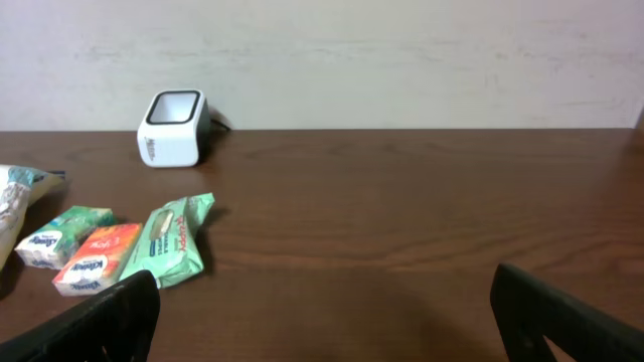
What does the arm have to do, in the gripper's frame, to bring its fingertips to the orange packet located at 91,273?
Measured from the fingertips in the end effector's frame, the orange packet located at 91,273 lies 200 mm to the left, 120 mm down and 149 mm forward.
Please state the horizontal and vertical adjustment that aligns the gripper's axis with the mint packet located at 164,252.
Aligning the claw with the mint packet located at 164,252 in gripper coordinates takes 140 mm to the left and 111 mm down.
